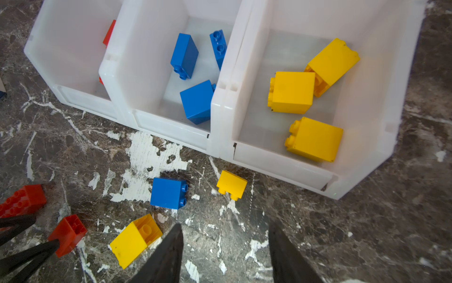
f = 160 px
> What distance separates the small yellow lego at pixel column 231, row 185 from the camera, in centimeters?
18 cm
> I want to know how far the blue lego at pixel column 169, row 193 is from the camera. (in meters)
0.19 m
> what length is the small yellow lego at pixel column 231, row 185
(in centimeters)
3 cm
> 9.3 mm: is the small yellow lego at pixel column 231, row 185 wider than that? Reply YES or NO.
YES
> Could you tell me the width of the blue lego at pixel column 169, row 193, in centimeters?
4 cm
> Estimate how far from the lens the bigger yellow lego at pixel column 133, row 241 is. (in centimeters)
18 cm
